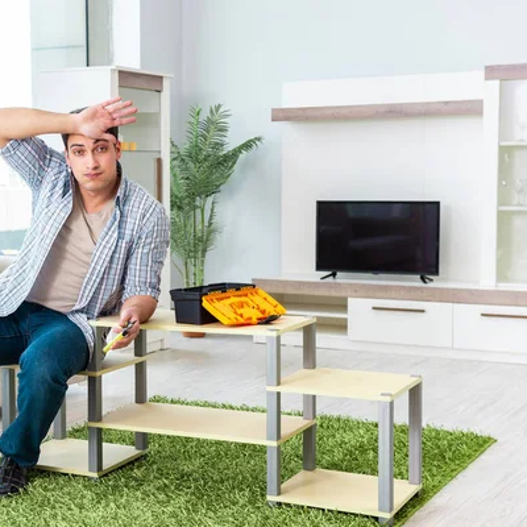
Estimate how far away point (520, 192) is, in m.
5.617
